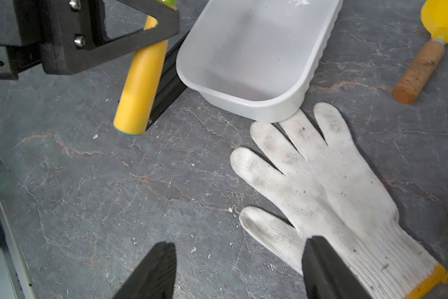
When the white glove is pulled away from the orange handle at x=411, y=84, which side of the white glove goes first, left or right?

Left.

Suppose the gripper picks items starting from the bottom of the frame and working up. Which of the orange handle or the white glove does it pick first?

The white glove.

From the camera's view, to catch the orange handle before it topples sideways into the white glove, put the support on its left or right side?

Left.

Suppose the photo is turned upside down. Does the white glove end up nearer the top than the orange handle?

Yes.

